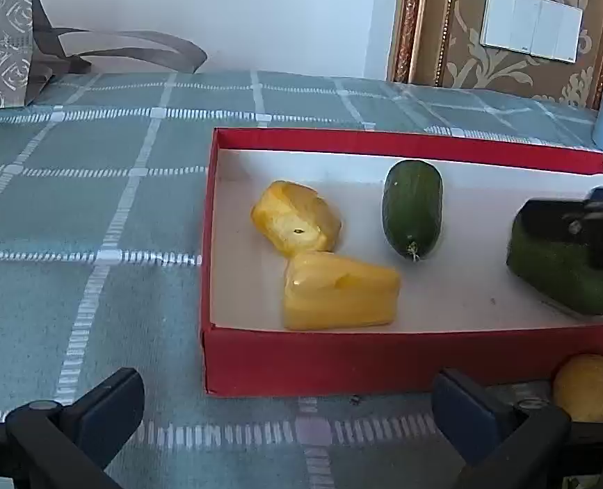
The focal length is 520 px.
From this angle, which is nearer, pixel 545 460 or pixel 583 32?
pixel 545 460

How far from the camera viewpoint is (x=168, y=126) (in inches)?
15.99

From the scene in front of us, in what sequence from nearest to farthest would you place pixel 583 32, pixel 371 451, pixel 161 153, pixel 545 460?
pixel 545 460, pixel 371 451, pixel 161 153, pixel 583 32

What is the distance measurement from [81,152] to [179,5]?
42.3 centimetres

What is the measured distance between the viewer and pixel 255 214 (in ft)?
0.854

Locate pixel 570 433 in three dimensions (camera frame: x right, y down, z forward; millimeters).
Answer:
(51, 35, 84)

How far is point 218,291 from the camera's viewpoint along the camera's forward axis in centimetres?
23.1

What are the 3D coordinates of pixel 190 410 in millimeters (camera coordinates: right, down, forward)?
(-39, 59, 175)

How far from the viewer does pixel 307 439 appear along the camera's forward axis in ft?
0.562

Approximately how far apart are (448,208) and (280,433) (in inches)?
7.86

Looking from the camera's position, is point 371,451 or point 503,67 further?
point 503,67

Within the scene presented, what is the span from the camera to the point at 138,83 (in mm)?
503

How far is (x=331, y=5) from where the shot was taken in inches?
27.89

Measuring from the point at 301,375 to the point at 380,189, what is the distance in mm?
184

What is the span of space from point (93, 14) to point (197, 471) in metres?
0.697

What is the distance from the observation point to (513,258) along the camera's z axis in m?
0.264

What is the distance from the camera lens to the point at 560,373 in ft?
0.604

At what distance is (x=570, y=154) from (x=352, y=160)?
0.583 feet

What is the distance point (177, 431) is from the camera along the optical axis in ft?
0.548

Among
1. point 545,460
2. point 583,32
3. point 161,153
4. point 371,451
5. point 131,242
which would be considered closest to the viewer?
point 545,460

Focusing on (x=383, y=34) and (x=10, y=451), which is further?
(x=383, y=34)

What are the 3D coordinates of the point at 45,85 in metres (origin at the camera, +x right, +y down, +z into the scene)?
(-0.262, -0.165, 0.472)

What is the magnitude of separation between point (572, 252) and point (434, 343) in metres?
0.111
